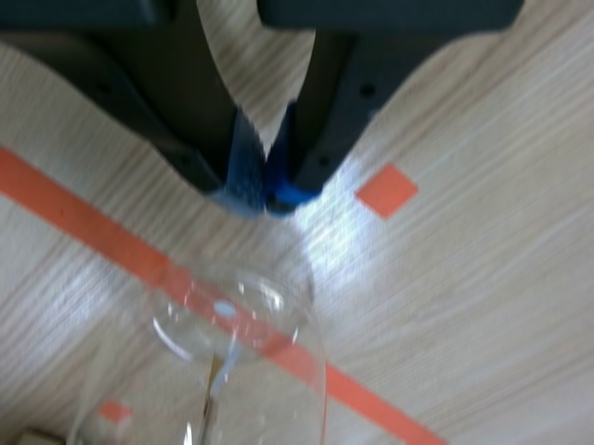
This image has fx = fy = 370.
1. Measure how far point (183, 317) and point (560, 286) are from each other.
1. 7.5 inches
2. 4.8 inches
1
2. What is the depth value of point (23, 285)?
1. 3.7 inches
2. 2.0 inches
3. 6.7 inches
3
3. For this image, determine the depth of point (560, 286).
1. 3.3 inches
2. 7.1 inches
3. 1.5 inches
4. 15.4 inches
2
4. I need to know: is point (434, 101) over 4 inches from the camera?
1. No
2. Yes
2
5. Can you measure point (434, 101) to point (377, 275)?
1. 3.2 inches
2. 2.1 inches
1
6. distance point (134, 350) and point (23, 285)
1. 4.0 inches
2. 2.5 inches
2
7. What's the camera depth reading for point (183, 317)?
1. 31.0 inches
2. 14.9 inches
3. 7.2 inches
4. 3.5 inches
3
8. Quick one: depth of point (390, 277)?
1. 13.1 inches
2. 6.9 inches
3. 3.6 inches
2
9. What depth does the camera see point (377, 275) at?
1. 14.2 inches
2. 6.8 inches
2
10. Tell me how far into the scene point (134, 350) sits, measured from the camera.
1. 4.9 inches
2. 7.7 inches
2
